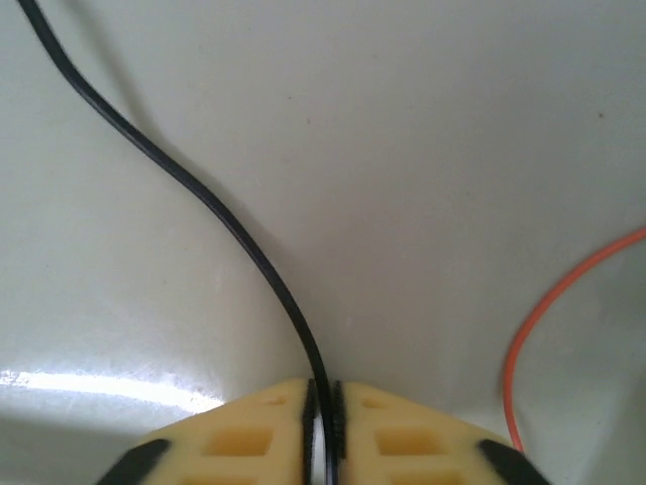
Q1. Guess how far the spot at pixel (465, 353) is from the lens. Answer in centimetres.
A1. 9.3 centimeters

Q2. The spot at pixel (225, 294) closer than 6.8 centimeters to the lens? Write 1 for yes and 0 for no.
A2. 0

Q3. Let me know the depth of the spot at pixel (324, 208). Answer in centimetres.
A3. 8.5 centimeters

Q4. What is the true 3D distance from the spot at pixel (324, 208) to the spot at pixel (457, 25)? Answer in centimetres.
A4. 4.5 centimeters

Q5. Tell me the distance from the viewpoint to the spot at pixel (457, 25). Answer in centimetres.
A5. 7.8 centimeters

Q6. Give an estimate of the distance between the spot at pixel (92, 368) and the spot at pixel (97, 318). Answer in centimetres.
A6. 1.3 centimeters

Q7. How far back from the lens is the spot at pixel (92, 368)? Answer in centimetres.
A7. 9.2 centimeters

